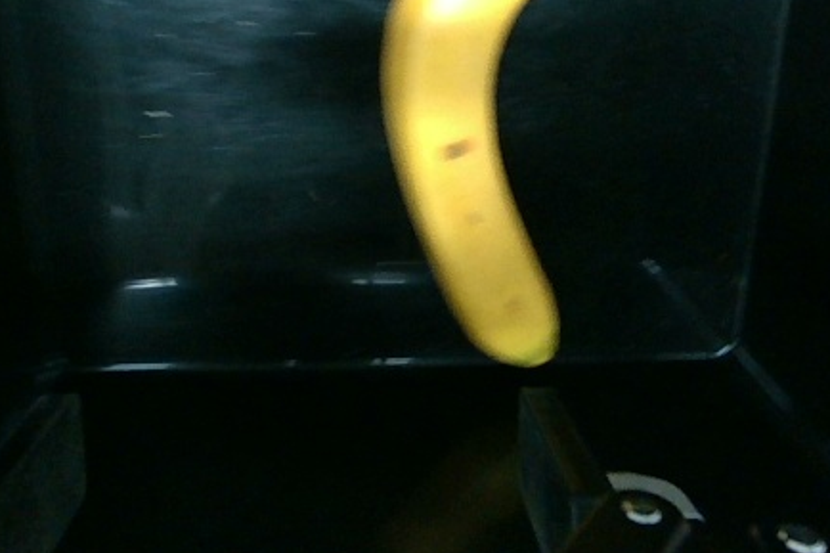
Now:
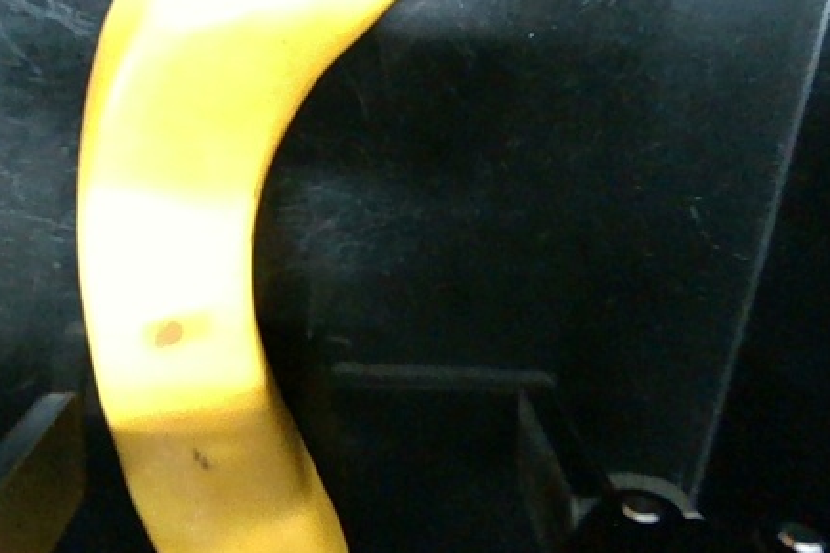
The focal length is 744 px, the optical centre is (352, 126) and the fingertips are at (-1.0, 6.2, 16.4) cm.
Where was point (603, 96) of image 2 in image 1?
[664, 7]
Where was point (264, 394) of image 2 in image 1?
[501, 183]
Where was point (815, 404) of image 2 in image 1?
[811, 168]
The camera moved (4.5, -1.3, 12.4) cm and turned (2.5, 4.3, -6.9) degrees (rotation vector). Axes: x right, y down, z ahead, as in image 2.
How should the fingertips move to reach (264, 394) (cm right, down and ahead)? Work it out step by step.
Same point in image 1: (501, 183)
Lens distortion: small
With the camera's turn undone = (501, 183) rotated by (-2.5, -4.3, 6.9) degrees = (435, 229)
Disparity in x = 435 - 264 = 171 px
Pixels from centre = 435 - 352 = 83 px
Depth = (focal length · move right - pixels from centre · move ahead) / disparity = (744 · 4.5 - 83 · 12.4) / 171 = (3348 - 1029.2) / 171 = 2318.8 / 171 = 13.6 cm
Right of the camera = (x - centre x) · depth / focal length = (264 - 352) · 13.6 / 744 = -1.6 cm
Down from the camera = (y - centre y) · depth / focal length = (394 - 126) · 13.6 / 744 = 4.9 cm
Offset = (right, down, depth) - fingertips = (-1.6, 4.9, 13.6) - (-1.0, 6.2, 16.4) = (-0.6, -1.3, -2.8) cm
Would closing now pinch that exact spot? maybe
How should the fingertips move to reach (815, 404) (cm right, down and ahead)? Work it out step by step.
Same point in image 1: (811, 168)
Lens distortion: small
With the camera's turn undone = (811, 168) rotated by (-2.5, -4.3, 6.9) degrees = (729, 248)
Disparity in y = 248 - 404 = -156 px
Pixels from centre = 248 - 126 = 122 px
Depth = (focal length · move down - pixels from centre · move ahead) / disparity = (744 · (-1.3) - 122 · 12.4) / (-156) = (-967.2 - 1512.8) / (-156) = -2480 / (-156) = 15.9 cm
Right of the camera = (x - centre x) · depth / focal length = (815 - 352) · 15.9 / 744 = 9.9 cm
Down from the camera = (y - centre y) · depth / focal length = (404 - 126) · 15.9 / 744 = 5.9 cm
Offset = (right, down, depth) - fingertips = (9.9, 5.9, 15.9) - (-1.0, 6.2, 16.4) = (10.9, -0.3, -0.5) cm
Would closing now pinch that exact spot? no
